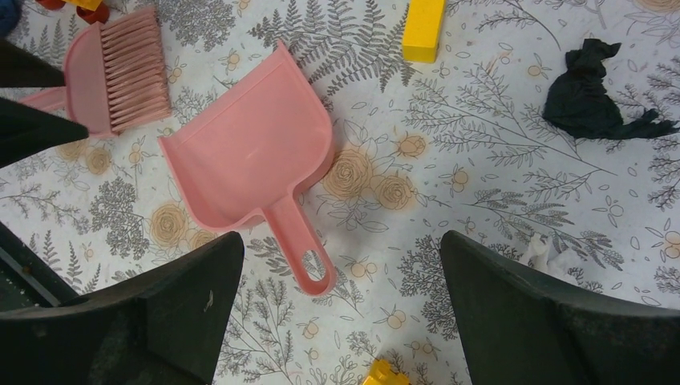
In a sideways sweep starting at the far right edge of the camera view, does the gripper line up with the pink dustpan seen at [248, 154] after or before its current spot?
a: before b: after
b
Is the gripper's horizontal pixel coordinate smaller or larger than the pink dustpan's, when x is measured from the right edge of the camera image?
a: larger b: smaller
b
